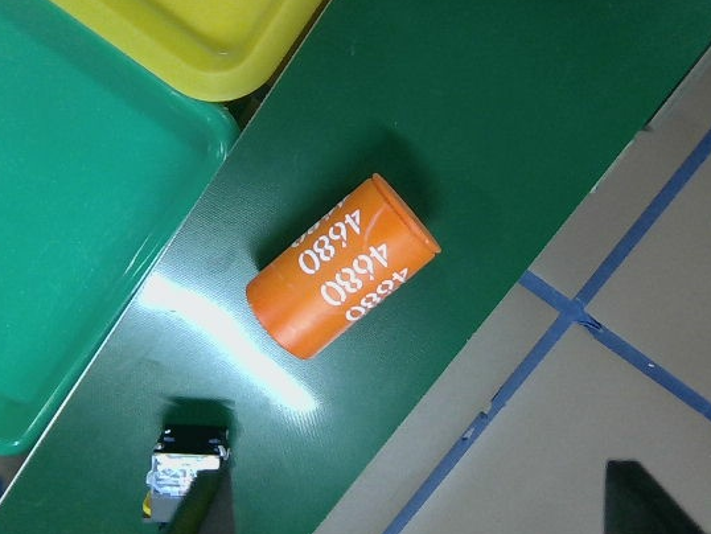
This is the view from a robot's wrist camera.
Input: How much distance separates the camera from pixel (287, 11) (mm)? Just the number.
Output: 305
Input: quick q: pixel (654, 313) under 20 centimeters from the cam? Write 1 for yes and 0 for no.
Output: 0
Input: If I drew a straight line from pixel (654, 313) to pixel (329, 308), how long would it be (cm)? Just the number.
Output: 24.1
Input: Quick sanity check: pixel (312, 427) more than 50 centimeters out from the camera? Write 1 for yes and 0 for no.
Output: 0
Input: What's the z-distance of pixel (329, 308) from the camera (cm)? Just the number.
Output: 26.5
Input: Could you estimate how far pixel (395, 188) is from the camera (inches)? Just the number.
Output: 11.5
